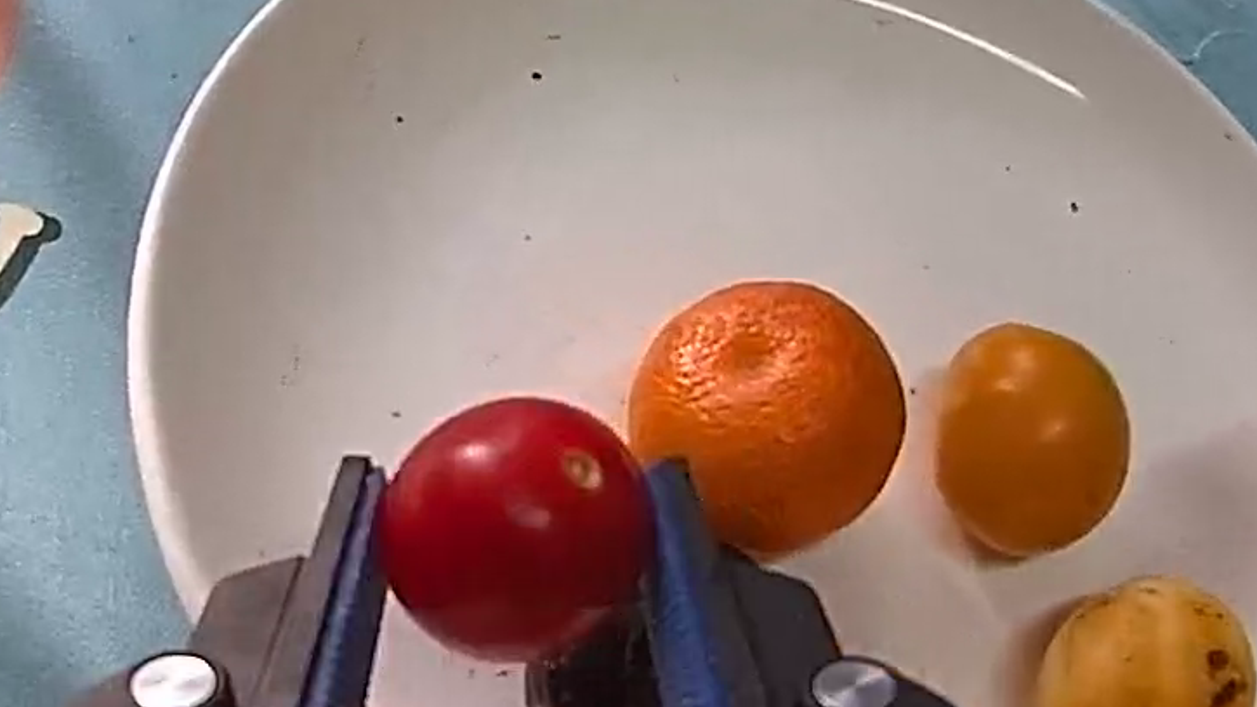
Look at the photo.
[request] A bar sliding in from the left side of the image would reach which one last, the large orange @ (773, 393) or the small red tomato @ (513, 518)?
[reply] The large orange.
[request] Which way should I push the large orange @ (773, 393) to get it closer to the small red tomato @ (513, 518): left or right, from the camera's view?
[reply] Left.
